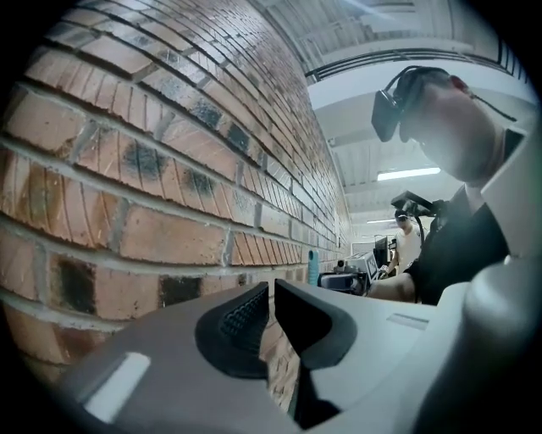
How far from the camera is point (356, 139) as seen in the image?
135.6cm

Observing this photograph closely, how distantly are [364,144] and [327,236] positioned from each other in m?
1.87

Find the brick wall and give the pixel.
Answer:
(152, 169)

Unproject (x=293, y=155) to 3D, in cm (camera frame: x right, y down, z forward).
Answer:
(7.6, -20.2, 38.4)

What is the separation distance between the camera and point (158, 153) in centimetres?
9.9

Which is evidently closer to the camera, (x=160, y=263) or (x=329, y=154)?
(x=160, y=263)

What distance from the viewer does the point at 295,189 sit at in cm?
37.0

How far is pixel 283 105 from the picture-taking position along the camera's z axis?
1.240 feet

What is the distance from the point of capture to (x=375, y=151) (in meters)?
1.58

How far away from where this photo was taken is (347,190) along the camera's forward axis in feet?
8.86

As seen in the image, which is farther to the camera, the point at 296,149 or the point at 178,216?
the point at 296,149

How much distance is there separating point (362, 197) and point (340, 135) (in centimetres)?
274.3

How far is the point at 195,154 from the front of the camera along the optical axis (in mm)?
134

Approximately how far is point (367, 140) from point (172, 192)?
2047 mm

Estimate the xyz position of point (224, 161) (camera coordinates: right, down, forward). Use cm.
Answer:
(-6.6, -8.3, 17.1)

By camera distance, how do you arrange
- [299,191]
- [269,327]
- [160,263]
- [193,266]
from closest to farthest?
[160,263]
[193,266]
[269,327]
[299,191]

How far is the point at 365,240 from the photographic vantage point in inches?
156.56

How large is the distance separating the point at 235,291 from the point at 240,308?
23 mm
